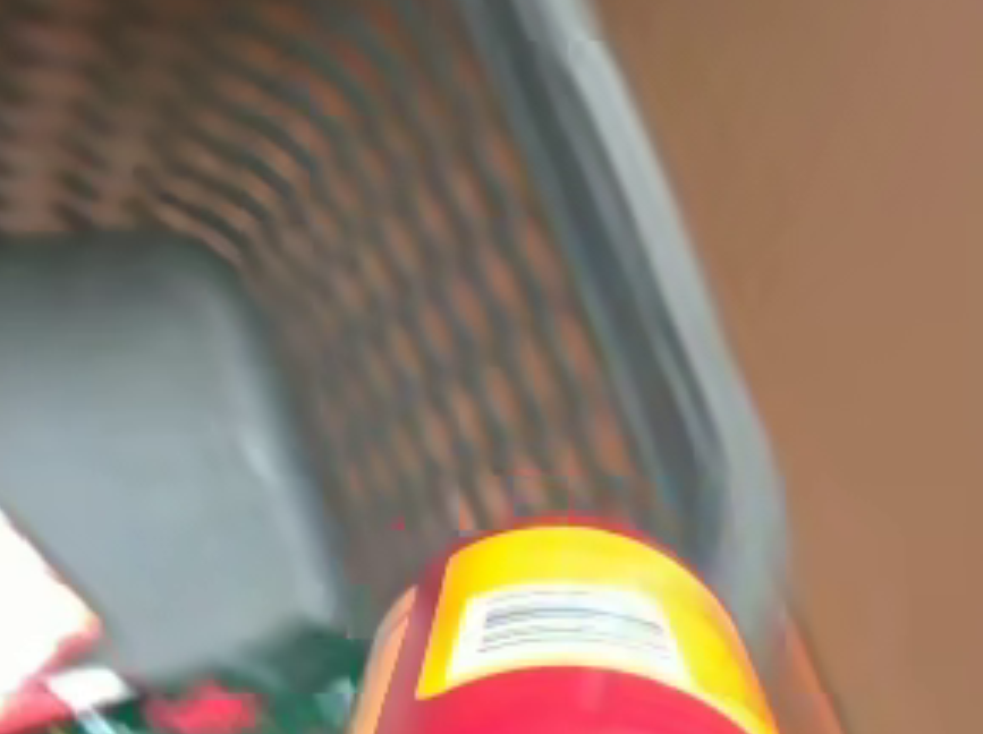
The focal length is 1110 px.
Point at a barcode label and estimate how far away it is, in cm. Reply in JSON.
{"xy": [535, 623], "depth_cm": 9.3}
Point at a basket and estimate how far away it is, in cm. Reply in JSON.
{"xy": [103, 124], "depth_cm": 42.2}
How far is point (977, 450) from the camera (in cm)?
57.5
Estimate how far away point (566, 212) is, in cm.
35.2
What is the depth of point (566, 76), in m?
0.34
